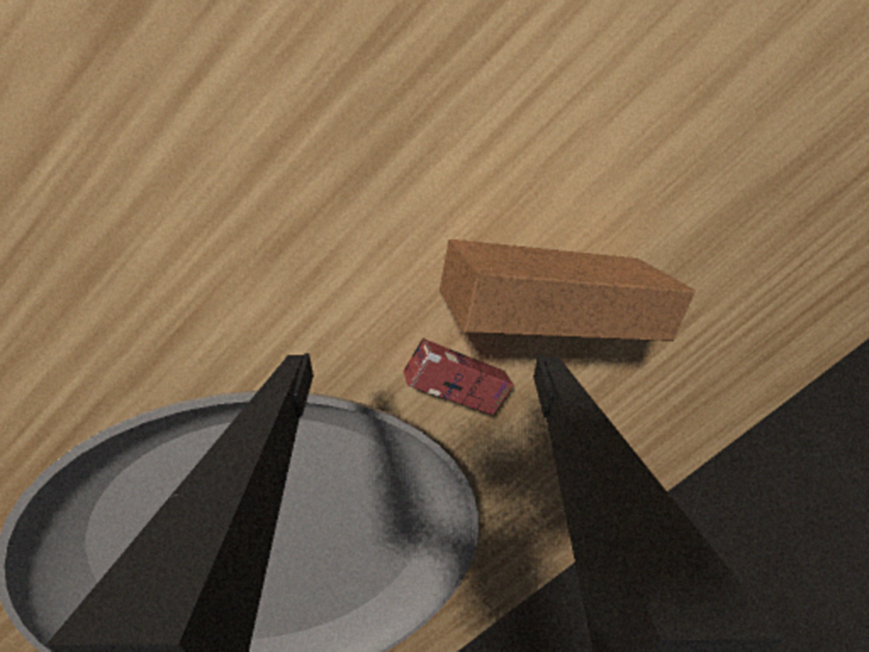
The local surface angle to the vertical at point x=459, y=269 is 0 deg.
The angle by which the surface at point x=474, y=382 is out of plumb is 89 deg.
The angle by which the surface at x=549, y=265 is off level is 90 deg.
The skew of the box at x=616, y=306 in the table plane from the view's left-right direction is 10 deg.
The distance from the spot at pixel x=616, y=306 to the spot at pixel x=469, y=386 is 8 centimeters.
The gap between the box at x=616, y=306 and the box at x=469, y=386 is 3 centimeters.
